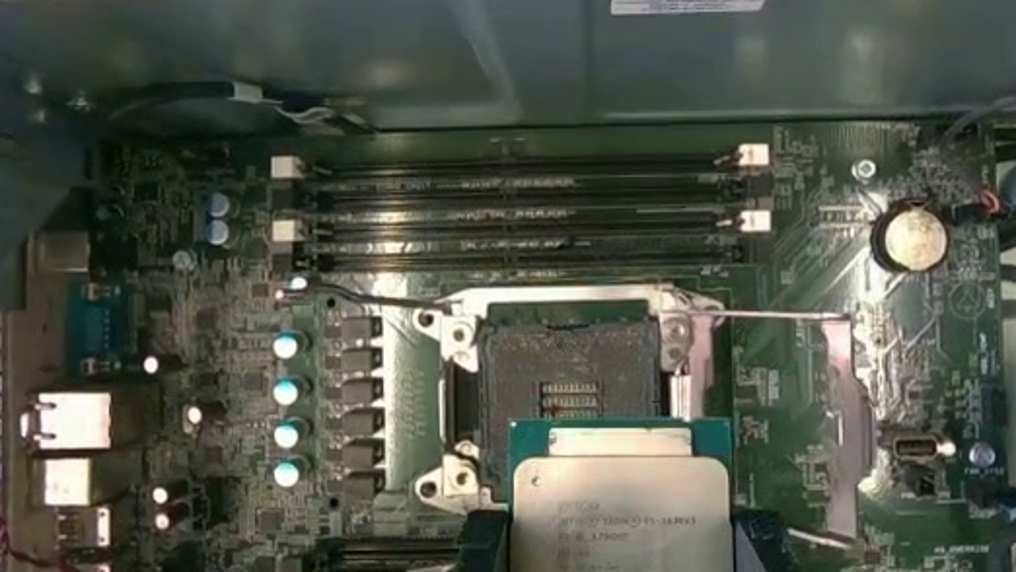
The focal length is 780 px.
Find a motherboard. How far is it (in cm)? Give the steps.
Pixel: (339, 312)
Opposite edges: (116, 407), (1001, 367)
Size in the image = √((1001 - 116)² + (407 - 367)²) = 886 px
Physical size ≈ 28.2 cm
Depth = focal length · physical size / size in the image = 780 · 28.2 / 886 = 24.8 cm
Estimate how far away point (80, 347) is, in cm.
24.8
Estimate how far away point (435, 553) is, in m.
0.249
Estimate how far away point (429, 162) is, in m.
0.258
